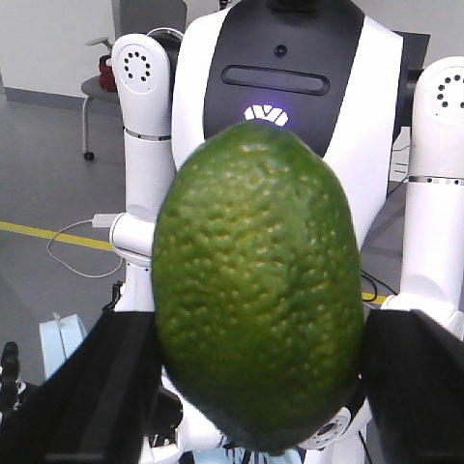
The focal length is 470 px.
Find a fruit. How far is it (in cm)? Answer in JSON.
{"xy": [256, 265], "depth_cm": 10.2}
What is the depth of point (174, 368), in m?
0.113
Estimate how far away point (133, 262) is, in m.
0.857
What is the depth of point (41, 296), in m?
1.966
